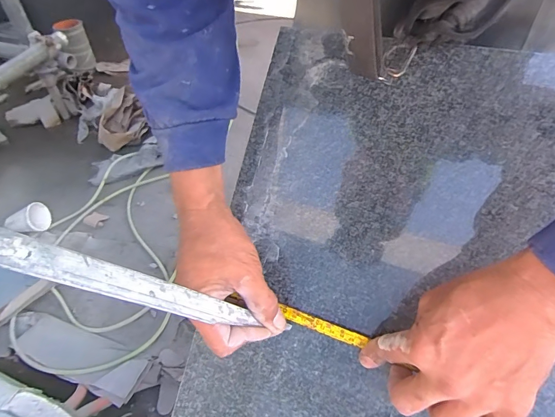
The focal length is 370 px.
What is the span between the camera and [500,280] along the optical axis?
0.260m

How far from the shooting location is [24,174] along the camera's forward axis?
118.0cm

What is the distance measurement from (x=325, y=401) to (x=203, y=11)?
1.216ft

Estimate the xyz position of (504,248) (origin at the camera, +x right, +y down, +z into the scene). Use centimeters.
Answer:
(20.3, 3.5, 34.3)

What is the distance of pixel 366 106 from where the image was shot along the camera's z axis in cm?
38.7

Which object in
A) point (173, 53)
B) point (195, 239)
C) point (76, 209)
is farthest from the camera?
point (76, 209)

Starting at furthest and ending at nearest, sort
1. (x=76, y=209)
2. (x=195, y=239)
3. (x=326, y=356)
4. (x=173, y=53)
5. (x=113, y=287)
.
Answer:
(x=76, y=209)
(x=326, y=356)
(x=195, y=239)
(x=173, y=53)
(x=113, y=287)

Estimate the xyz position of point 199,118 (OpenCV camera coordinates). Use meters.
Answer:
(-0.066, -0.076, 0.314)

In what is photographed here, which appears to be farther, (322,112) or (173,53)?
(322,112)

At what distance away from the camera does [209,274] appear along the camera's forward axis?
31.5 cm

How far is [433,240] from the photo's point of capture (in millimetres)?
359

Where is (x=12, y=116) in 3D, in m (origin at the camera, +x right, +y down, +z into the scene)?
(-0.998, -0.345, 1.365)

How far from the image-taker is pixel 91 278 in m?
0.239

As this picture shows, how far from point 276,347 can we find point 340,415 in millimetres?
87

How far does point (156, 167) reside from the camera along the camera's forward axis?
3.828 ft

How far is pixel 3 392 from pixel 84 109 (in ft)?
3.213

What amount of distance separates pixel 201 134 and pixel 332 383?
0.267 meters

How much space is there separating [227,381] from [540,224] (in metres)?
0.336

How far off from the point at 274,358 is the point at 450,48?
14.00 inches

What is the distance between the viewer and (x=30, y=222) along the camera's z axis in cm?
98.9

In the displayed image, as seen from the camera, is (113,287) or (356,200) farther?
(356,200)

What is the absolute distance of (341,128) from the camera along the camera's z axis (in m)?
0.391

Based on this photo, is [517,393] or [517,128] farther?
[517,128]
